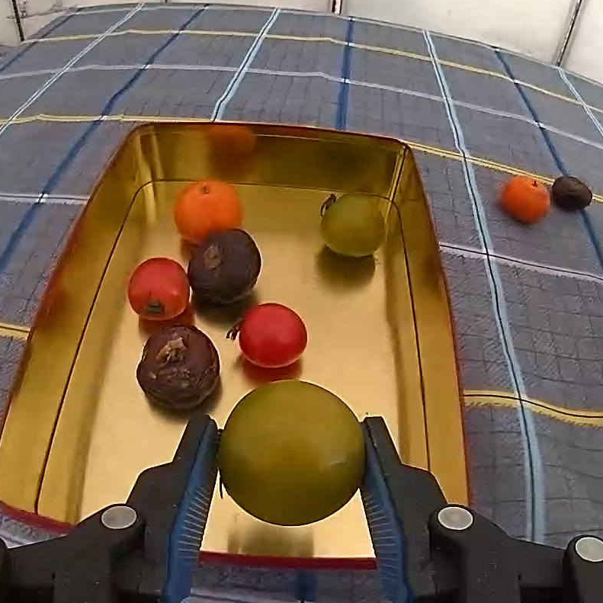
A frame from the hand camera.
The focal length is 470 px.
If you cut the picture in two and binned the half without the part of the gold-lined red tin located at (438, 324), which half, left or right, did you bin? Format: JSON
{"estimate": "left"}

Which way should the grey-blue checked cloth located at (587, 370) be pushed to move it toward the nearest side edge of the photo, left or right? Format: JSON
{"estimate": "right"}

